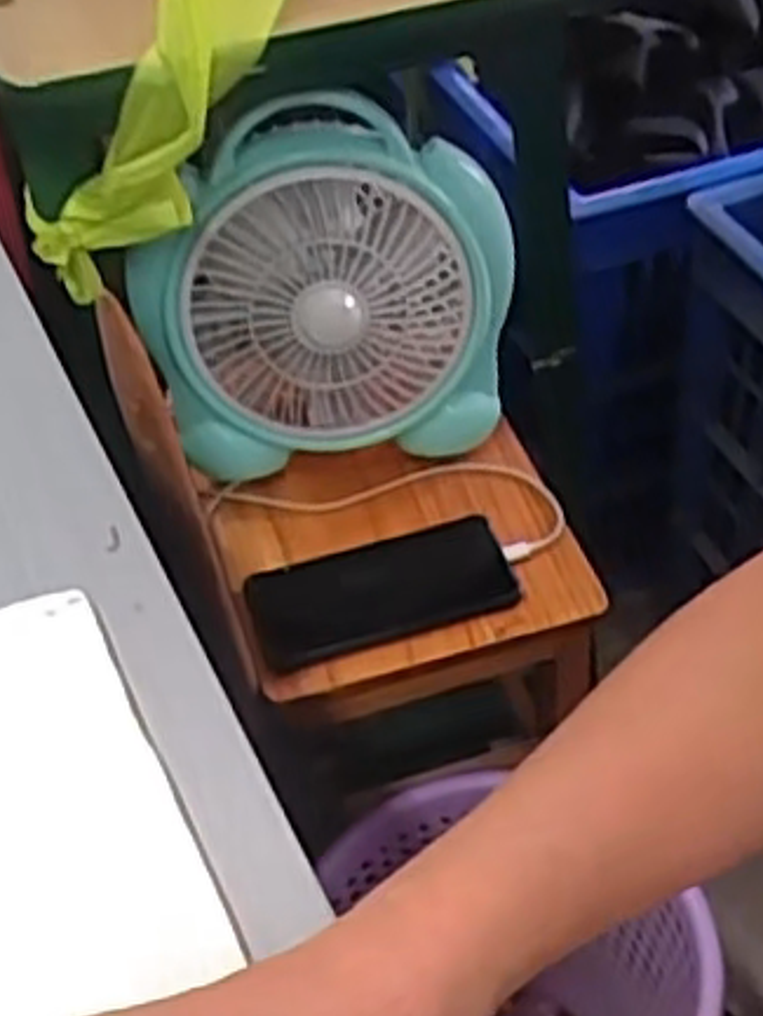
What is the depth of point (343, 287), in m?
0.829
